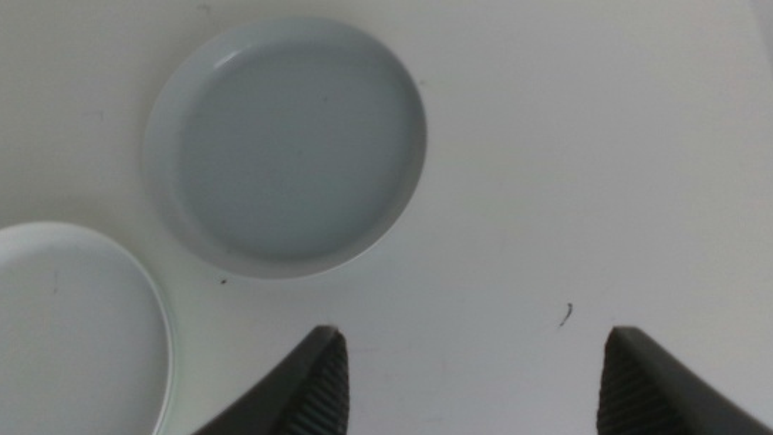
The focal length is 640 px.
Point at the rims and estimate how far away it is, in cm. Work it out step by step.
Pixel: (284, 147)
Edge pixels: (161, 208), (414, 82)
Span in pixels = sqrt((414 - 161)**2 + (208 - 82)**2) = 283 px
True span ~ 18.2 cm
Depth = focal length * true span / span in pixels = 640 * 18.2 / 283 = 41.2 cm
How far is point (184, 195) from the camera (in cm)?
42.4
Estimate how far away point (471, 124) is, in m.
0.424
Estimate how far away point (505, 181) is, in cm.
41.1
